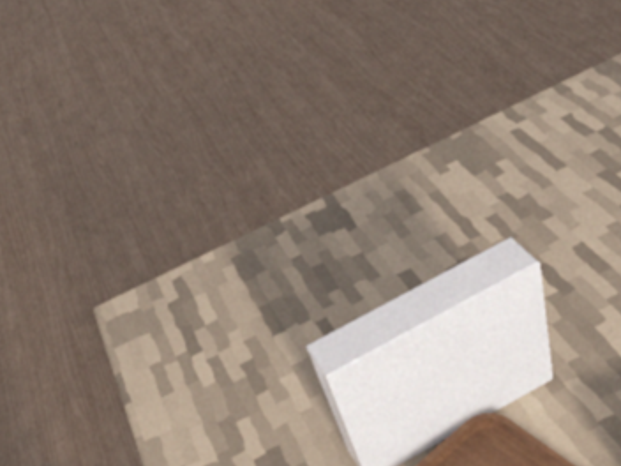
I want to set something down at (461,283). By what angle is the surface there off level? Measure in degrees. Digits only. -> 0
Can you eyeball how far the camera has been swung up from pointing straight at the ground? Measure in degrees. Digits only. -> 51
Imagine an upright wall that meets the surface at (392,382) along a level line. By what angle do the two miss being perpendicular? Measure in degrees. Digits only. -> 90
